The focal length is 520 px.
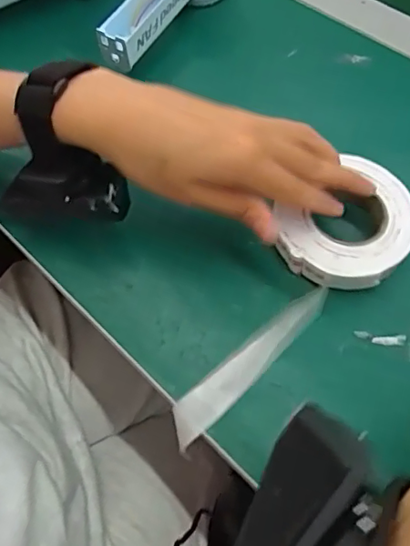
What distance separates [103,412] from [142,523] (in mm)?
91

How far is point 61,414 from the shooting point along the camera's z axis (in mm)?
426

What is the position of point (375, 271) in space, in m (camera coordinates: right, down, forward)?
(0.093, -0.002, 0.291)

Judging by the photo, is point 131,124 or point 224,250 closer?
point 131,124

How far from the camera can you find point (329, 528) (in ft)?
0.581

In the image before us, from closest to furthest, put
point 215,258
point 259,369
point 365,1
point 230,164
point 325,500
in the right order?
1. point 325,500
2. point 230,164
3. point 259,369
4. point 215,258
5. point 365,1

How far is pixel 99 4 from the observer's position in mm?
426

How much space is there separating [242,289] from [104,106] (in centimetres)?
13.3

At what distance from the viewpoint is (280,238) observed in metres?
0.304

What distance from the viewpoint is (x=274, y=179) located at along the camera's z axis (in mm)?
273

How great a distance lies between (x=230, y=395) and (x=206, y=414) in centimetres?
1.6

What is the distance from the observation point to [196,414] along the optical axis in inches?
11.09

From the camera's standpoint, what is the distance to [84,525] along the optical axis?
0.400m

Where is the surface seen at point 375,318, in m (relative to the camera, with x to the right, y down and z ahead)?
(0.096, 0.025, 0.304)

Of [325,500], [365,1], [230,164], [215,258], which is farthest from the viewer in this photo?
[365,1]

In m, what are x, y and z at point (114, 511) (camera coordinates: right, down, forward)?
(-0.072, 0.186, 0.435)

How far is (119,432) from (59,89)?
327 millimetres

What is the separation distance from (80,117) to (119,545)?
1.085ft

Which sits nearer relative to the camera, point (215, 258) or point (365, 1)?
point (215, 258)

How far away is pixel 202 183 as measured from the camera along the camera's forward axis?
0.853 feet

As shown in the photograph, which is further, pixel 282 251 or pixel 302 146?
pixel 282 251

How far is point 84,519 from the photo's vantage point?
402 mm

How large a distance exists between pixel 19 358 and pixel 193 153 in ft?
0.857
